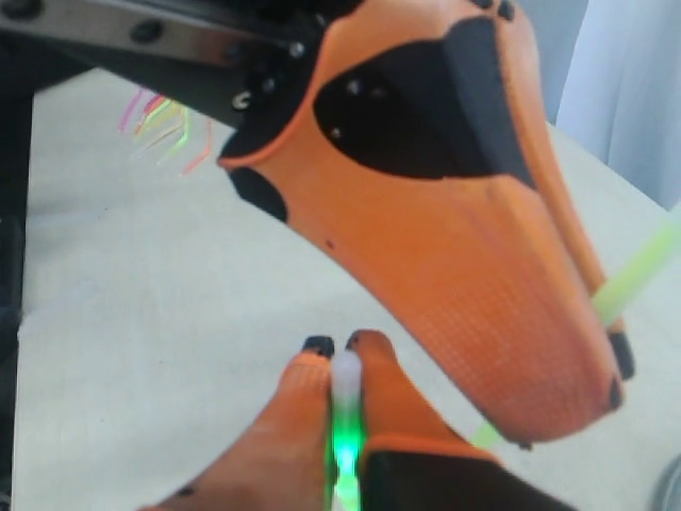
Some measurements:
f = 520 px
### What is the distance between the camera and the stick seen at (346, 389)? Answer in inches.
3.7 in.

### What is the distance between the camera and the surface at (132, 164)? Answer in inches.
21.7 in.

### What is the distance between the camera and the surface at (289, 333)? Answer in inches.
15.8 in.

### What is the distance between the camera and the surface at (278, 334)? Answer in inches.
15.8 in.

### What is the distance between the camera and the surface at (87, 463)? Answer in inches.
12.5 in.

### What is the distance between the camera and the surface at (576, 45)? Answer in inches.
26.5 in.

